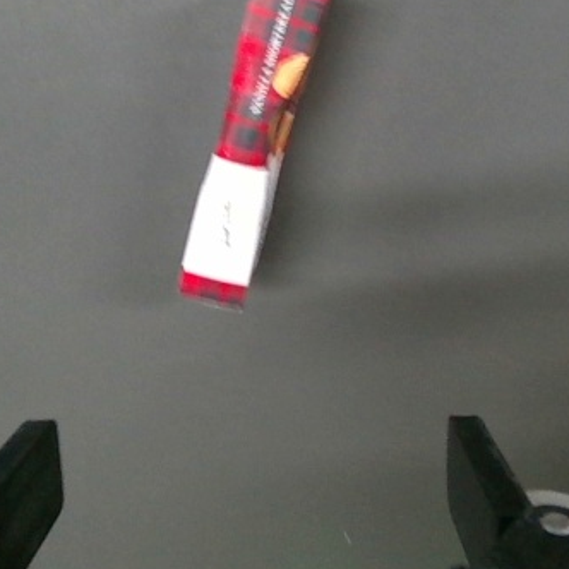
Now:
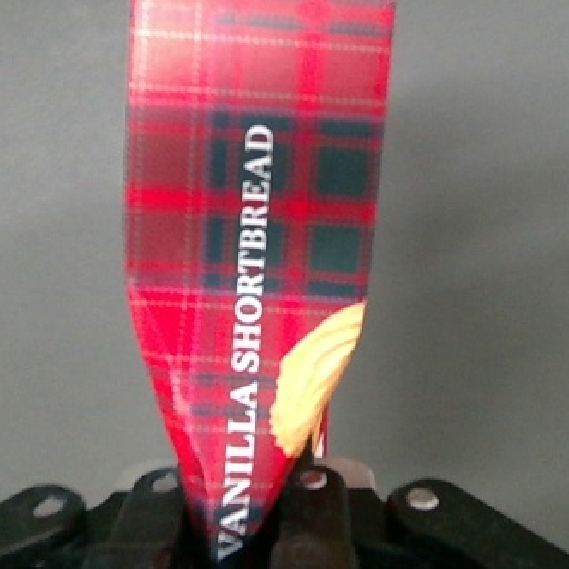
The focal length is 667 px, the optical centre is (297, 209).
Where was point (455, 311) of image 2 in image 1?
[398, 124]
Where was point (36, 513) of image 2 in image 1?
on the gripper
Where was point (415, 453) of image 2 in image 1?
[346, 233]
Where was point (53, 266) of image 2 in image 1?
[86, 27]
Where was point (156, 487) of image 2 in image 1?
on the gripper
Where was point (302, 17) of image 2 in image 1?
moved
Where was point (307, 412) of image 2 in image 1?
moved
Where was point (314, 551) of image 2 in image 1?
on the gripper
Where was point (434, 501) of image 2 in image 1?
on the gripper
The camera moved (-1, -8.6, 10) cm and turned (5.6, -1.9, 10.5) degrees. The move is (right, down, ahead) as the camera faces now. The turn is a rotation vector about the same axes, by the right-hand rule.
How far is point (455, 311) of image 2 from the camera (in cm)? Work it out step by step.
Same point in image 1: (398, 124)
Lens distortion: small
With the camera's turn undone = (398, 124) rotated by (-5.6, 1.9, -10.5) degrees = (408, 170)
Disparity in y = 170 - 311 = -141 px
Pixels from centre = 170 - 209 = -39 px
Depth = (focal length * move down - pixels from centre * move ahead) / disparity = (667 * (-8.6) - (-39) * 10) / (-141) = (-5736.2 - (-390)) / (-141) = -5346.2 / (-141) = 37.9 cm
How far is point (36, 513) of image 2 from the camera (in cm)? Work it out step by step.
Same point in image 1: it moves with the camera, so can't triangulate
Depth: about 10.5 cm
